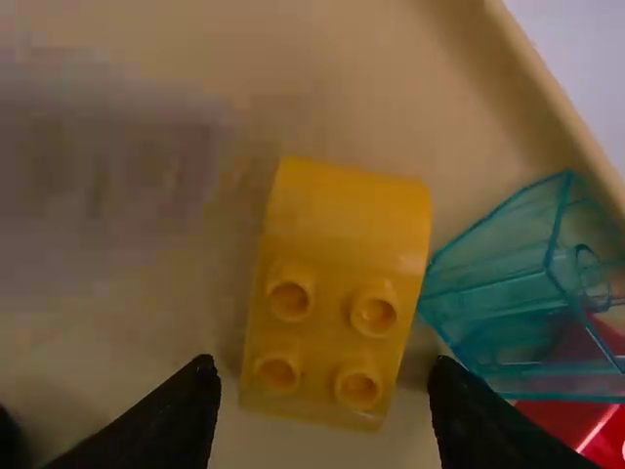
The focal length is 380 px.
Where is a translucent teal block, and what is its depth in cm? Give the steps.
Location: (518, 294)
Endpoints: (521, 189), (521, 400)
Size in pixels = 400 - 189 = 211 px
True size ≈ 4.7 cm
Distance from the camera = focal length * true size / size in pixels = 380 * 4.7 / 211 = 8.5 cm
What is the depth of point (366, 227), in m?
0.069
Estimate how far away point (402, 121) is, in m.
0.082
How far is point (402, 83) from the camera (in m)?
0.080
